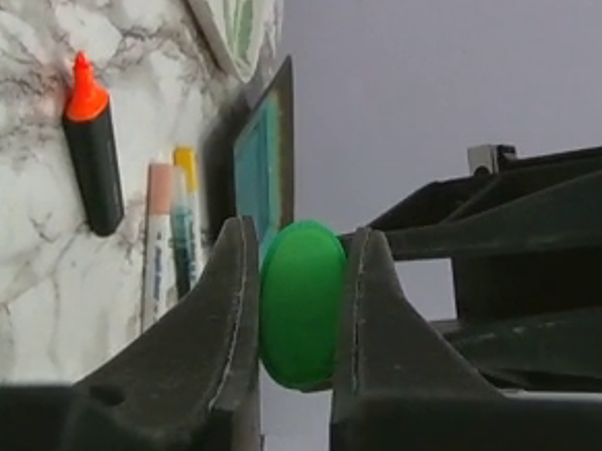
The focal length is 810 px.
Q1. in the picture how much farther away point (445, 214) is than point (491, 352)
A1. 0.040 m.

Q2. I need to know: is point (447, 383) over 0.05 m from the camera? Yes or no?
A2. Yes.

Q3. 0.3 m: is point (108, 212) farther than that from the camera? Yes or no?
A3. Yes.

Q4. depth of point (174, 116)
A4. 0.531 m.

